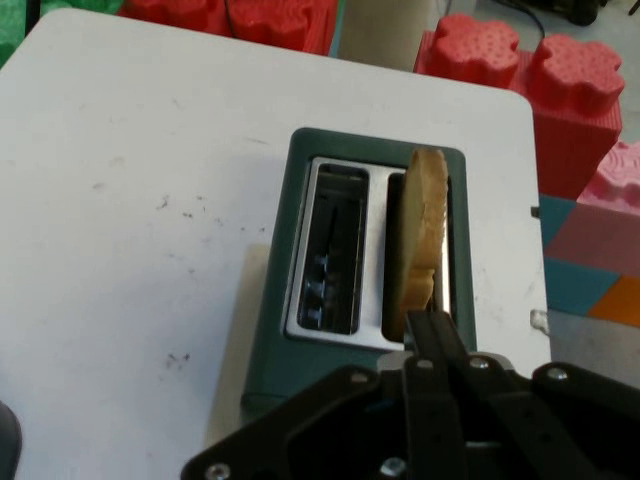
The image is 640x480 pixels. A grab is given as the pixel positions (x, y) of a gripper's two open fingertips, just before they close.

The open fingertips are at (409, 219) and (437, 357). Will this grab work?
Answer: No

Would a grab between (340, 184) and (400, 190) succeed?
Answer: No

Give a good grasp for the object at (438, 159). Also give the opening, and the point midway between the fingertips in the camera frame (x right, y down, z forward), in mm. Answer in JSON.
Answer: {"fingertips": [[390, 219], [452, 227]], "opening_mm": 37, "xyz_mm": [59, -9, 357]}

